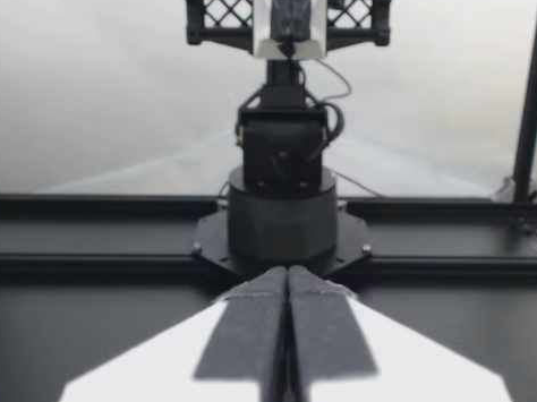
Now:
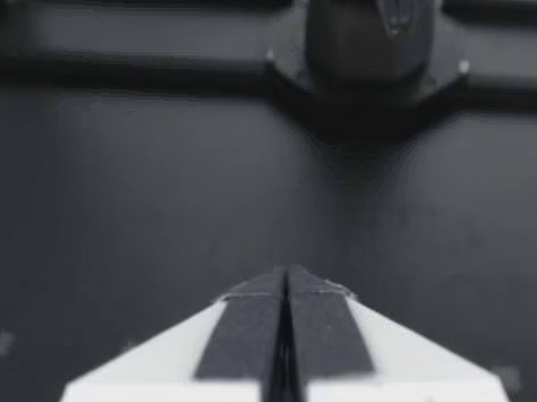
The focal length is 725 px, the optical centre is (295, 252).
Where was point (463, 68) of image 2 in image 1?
[366, 248]
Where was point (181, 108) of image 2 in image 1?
[115, 292]
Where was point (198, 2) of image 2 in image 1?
[133, 216]
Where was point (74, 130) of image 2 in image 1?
[12, 314]
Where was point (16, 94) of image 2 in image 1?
out of view
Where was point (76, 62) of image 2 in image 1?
[19, 260]
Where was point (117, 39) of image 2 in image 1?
[58, 244]
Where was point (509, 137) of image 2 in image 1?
[412, 301]
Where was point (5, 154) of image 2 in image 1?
out of view
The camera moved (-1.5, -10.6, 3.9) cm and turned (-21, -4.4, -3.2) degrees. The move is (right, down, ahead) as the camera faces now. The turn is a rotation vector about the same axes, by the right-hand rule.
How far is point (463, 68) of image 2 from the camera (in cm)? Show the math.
Match in image 1: (366, 248)
Lens distortion: small
Without the rotation = (366, 248) rotated by (21, 4.4, 3.2) degrees = (439, -26)
Shift in y = -26 - 68 = -94 px
Pixels from centre = -26 - 252 = -278 px
Depth = (focal length · move down - pixels from centre · move ahead) / shift = (725 · (-10.6) - (-278) · 3.9) / (-94) = (-7685 - (-1084.2)) / (-94) = -6600.8 / (-94) = 70.2 cm
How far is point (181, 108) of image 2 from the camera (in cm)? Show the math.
Match in image 1: (115, 292)
Lens distortion: small
Without the rotation = (115, 292) rotated by (21, 4.4, 3.2) degrees = (172, 11)
Shift in y = 11 - 108 = -97 px
Pixels from centre = 11 - 252 = -241 px
Depth = (focal length · move down - pixels from centre · move ahead) / shift = (725 · (-10.6) - (-241) · 3.9) / (-97) = (-7685 - (-939.9)) / (-97) = -6745.1 / (-97) = 69.5 cm
